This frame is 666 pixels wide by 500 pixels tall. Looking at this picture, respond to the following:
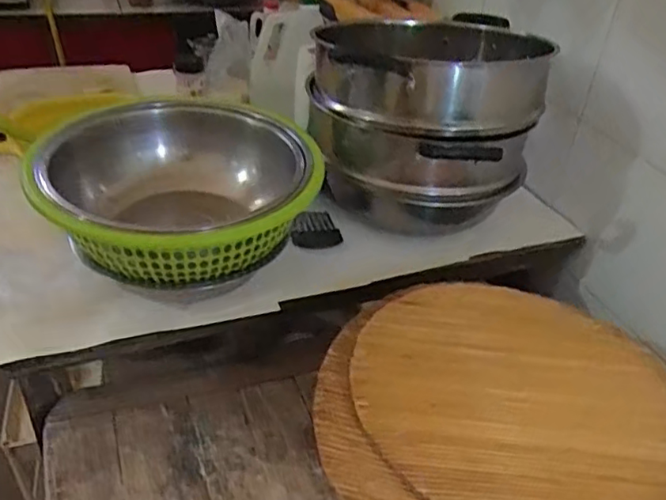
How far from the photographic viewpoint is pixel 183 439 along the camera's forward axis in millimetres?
781

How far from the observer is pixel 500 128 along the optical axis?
0.805 meters

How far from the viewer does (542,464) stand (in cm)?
60.0

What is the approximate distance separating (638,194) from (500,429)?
0.519 meters

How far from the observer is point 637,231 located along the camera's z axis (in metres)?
0.948

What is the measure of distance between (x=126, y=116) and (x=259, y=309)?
0.318 metres

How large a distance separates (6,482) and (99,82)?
42.94 inches

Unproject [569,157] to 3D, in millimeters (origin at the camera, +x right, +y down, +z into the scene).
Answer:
(404, -158, 1043)

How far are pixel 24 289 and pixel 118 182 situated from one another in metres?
0.180

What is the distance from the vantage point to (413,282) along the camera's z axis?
89.0 centimetres

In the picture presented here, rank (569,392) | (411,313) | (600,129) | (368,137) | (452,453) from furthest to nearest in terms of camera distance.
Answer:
1. (600,129)
2. (368,137)
3. (411,313)
4. (569,392)
5. (452,453)

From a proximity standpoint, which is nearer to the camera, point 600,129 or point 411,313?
point 411,313

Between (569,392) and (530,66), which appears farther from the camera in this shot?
(530,66)

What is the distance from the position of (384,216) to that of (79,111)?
478 mm

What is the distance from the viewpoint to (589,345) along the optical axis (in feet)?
2.485

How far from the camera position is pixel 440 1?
142.4 cm

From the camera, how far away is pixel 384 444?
1.977ft

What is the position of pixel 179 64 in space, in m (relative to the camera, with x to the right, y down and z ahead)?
(-0.291, -0.351, 1.153)

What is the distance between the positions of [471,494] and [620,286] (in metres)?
0.570

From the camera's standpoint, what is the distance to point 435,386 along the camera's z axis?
26.44 inches

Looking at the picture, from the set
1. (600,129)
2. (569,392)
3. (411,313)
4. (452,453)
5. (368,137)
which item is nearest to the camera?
(452,453)

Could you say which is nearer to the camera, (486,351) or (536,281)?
(486,351)

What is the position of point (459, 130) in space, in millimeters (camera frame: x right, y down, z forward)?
(167, -158, 802)
